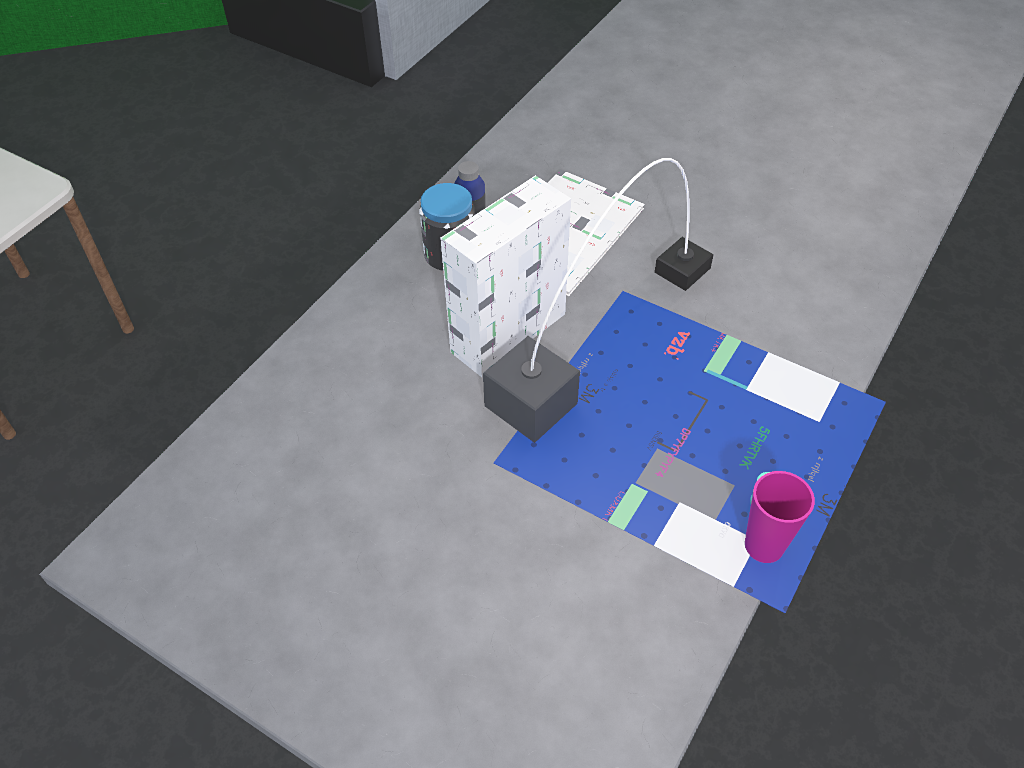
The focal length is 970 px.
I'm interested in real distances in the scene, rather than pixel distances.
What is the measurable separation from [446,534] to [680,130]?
2.839ft

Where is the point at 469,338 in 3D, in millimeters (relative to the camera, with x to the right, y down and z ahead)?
(-56, -60, 1290)

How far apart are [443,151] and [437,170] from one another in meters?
0.088

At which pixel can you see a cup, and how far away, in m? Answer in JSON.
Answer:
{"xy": [781, 504], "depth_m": 1.136}

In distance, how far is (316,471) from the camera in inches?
48.76

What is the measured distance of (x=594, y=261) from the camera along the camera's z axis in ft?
4.779

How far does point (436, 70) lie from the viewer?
3151mm

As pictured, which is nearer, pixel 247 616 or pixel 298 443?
pixel 247 616

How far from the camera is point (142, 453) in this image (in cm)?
222.6

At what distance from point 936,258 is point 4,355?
241.0cm

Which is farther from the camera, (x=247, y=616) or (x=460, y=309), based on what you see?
(x=460, y=309)

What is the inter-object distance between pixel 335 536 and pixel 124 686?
974mm

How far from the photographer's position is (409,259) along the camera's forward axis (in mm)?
1475

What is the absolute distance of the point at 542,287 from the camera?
1310mm

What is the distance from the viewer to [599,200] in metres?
1.542

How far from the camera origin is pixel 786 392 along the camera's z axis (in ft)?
4.303

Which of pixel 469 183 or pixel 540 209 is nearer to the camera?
pixel 540 209

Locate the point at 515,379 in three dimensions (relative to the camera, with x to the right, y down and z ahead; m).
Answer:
(0.004, -0.006, 1.235)
